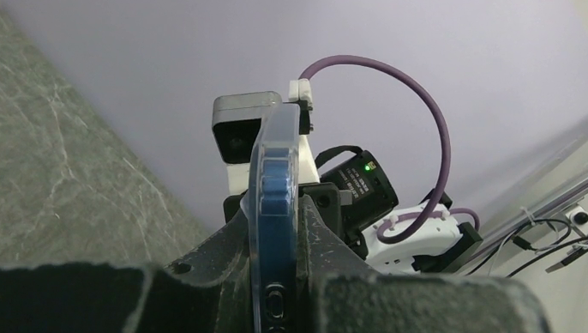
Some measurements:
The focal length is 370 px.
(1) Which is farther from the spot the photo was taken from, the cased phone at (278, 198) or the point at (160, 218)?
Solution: the point at (160, 218)
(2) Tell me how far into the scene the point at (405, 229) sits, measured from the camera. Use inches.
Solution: 16.9 in
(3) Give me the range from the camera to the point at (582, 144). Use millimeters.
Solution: 818 mm
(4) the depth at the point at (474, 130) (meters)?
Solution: 0.783 m
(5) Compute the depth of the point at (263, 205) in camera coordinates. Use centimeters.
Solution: 8.2 cm
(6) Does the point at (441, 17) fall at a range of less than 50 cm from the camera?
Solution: no
